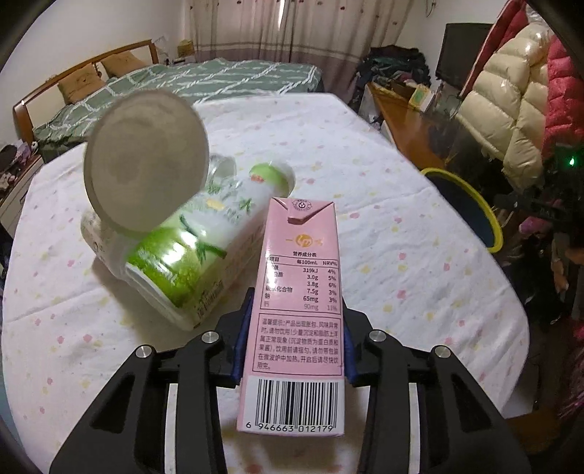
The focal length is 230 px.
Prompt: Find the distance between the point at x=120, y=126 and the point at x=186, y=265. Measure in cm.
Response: 8 centimetres.

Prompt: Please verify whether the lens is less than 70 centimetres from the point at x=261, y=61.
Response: No.

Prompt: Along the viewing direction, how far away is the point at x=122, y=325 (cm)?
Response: 12 centimetres.

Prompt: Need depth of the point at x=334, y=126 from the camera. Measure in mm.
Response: 329 millimetres.

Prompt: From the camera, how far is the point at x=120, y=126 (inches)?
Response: 3 inches.

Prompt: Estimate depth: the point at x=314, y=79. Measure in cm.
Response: 140 centimetres.

